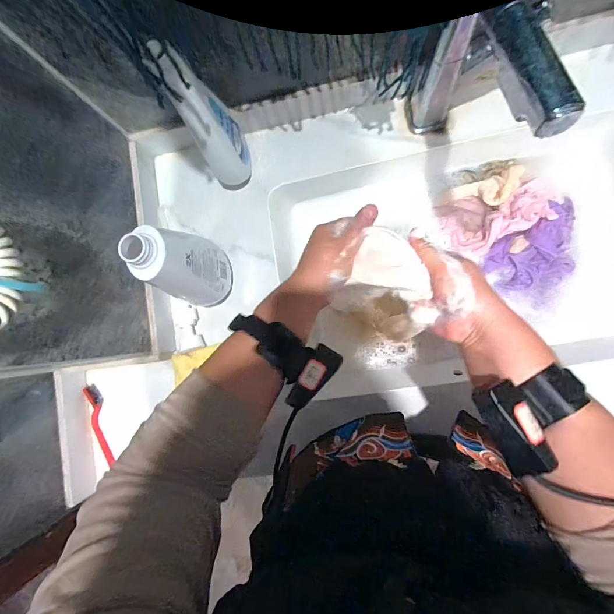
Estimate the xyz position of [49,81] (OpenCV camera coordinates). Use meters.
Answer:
(-0.300, -0.263, 0.382)

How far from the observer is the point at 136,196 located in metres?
0.51

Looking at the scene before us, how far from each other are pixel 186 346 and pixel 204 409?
25.1 centimetres

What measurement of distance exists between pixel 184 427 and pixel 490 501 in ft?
0.86

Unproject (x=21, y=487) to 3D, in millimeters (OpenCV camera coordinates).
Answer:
(-370, 235, 426)

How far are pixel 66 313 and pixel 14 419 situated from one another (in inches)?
8.27

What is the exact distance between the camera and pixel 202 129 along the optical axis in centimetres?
39.4

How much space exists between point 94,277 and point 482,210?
576 millimetres

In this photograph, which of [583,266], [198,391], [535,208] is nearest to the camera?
[198,391]

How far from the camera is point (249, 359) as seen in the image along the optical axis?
31.5 centimetres

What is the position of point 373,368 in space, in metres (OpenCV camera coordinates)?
(0.108, 0.100, 0.536)

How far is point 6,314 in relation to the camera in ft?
0.80

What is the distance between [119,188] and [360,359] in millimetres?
444

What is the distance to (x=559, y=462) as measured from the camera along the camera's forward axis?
0.25 metres

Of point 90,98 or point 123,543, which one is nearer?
point 123,543

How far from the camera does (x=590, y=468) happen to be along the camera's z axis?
246 mm

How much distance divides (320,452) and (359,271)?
205 mm

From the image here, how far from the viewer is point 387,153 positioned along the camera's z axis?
502 mm

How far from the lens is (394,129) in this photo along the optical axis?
0.50m

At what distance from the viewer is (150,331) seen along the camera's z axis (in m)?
0.48

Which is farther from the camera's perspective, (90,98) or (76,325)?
(90,98)

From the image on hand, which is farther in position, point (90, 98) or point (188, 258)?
point (90, 98)

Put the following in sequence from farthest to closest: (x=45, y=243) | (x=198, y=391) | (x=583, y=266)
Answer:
1. (x=583, y=266)
2. (x=45, y=243)
3. (x=198, y=391)
